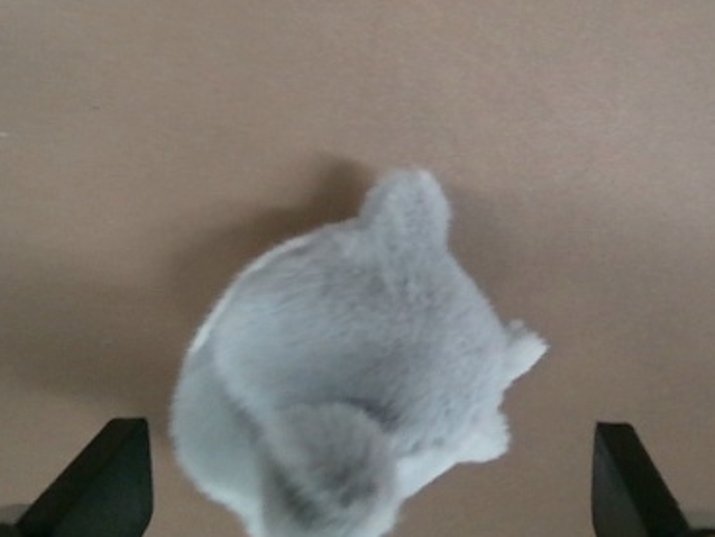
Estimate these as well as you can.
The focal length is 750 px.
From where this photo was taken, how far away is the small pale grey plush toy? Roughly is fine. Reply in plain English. The small pale grey plush toy has a depth from the camera of 18 centimeters.
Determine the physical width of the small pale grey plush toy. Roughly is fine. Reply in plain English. For the small pale grey plush toy, the width is 9 centimeters.
